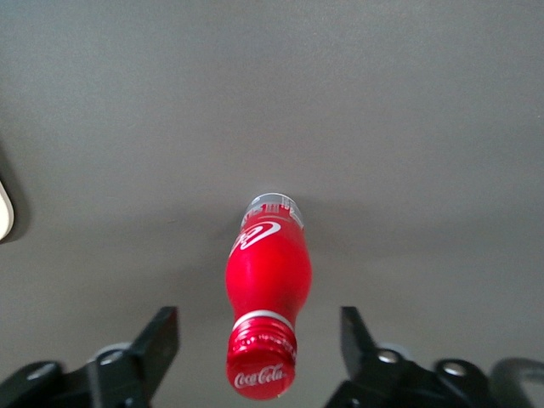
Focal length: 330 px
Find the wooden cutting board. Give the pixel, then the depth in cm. wooden cutting board not found
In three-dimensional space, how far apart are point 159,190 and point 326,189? roughly 14.8 cm
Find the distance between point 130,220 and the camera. roughly 29.6 cm
